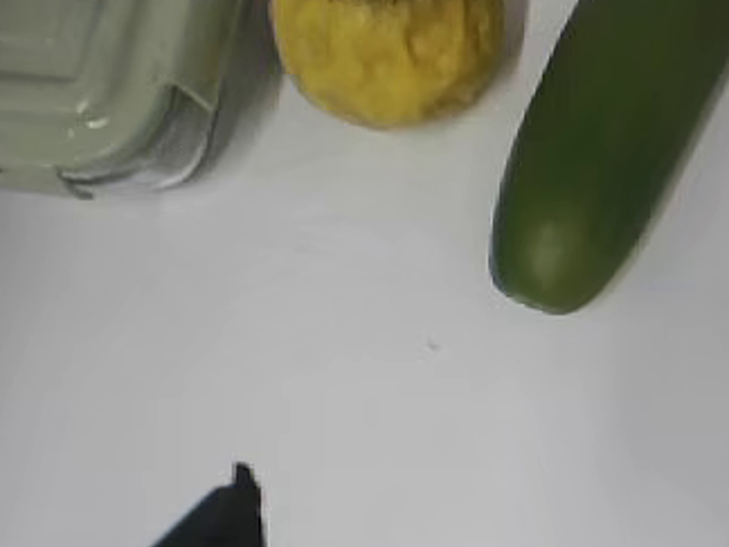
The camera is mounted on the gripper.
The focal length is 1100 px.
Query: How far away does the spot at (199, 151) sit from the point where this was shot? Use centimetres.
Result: Relative to the camera, the spot at (199, 151) sits at a depth of 35.8 cm.
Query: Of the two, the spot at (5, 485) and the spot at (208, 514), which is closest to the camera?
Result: In the comparison between the spot at (5, 485) and the spot at (208, 514), the closer to the camera is the spot at (208, 514).
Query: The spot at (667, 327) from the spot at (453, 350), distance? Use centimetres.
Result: The distance from the spot at (667, 327) to the spot at (453, 350) is 6.4 cm.
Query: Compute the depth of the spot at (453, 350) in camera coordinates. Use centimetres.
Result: The scene depth at the spot at (453, 350) is 33.2 cm.
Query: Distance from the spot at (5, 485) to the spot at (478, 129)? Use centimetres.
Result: The direct distance between the spot at (478, 129) and the spot at (5, 485) works out to 18.7 cm.
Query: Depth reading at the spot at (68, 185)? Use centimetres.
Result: From the viewpoint of this photo, the spot at (68, 185) is 33.5 cm away.
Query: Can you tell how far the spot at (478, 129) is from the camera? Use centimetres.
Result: The distance from the camera to the spot at (478, 129) is 35.1 cm.
